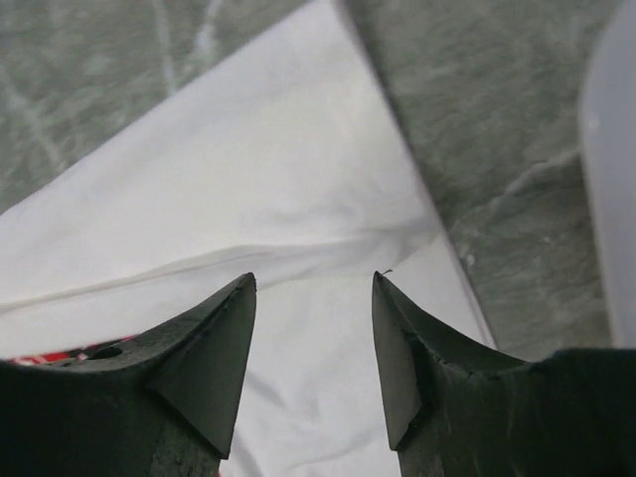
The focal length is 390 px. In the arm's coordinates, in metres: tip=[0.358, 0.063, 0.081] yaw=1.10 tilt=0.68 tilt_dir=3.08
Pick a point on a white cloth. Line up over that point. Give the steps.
White cloth: at (272, 171)
Spot straight below the gripper: (357, 238)
Error right in the image ~ -0.049 m
Error up in the image ~ 0.035 m
Image right, in the arm's axes = (cos(yaw), sin(yaw)) = (cos(1.10), sin(1.10)) = (0.454, 0.891)
Image up, in the arm's axes = (-sin(yaw), cos(yaw)) = (-0.891, 0.454)
Move = error right * image right + error up * image up = -0.049 * (0.454, 0.891) + 0.035 * (-0.891, 0.454) = (-0.053, -0.028) m
New position = tip + move = (0.358, 0.063) + (-0.053, -0.028) = (0.305, 0.035) m
Distance to move = sqrt((-0.053)**2 + (-0.028)**2) = 0.060 m
Lined up before the move (within 0.02 m)? 0.060 >= 0.02, so no
